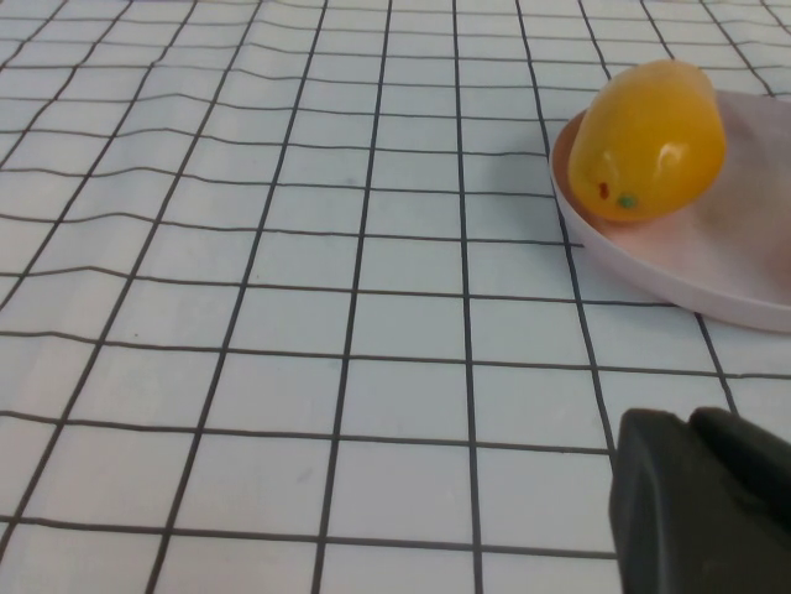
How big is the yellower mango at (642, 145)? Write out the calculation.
Real size ≈ 6.7 cm
Opposite edges: (623, 72), (662, 215)
Apparent size = √((662 − 623)² + (215 − 72)²) = 148 px
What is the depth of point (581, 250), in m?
0.333
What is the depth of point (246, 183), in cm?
36.9
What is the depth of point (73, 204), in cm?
35.4
